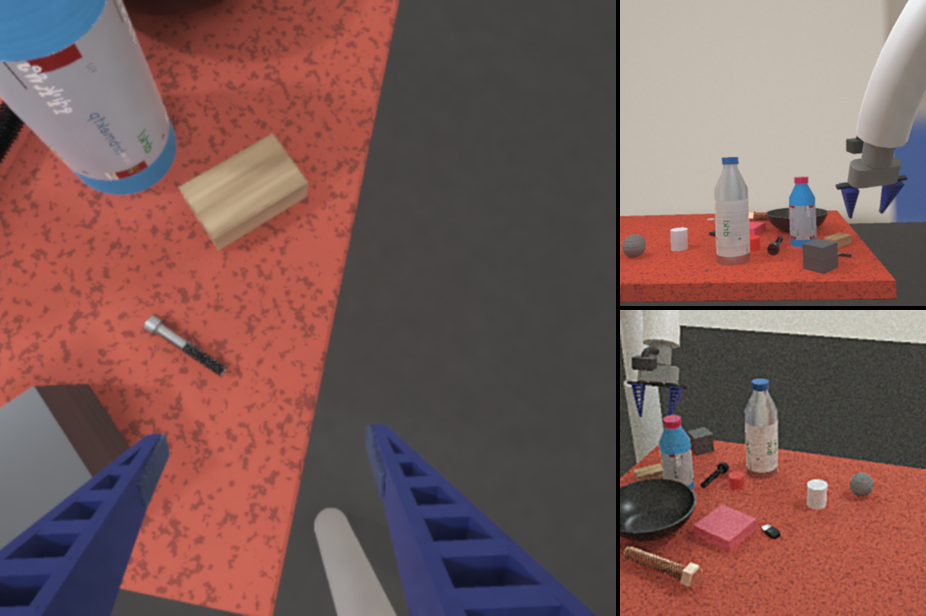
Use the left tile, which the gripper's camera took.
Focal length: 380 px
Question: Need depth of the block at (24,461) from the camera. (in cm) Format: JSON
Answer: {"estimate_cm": 12.7}

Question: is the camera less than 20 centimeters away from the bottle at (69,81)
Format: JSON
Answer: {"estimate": true}

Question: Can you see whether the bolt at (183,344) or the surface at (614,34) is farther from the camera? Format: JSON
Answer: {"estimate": "surface at (614,34)"}

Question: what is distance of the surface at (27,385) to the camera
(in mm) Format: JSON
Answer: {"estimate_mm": 169}

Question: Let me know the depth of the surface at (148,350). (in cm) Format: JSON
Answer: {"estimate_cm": 17.7}

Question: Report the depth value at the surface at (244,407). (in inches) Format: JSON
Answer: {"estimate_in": 6.9}

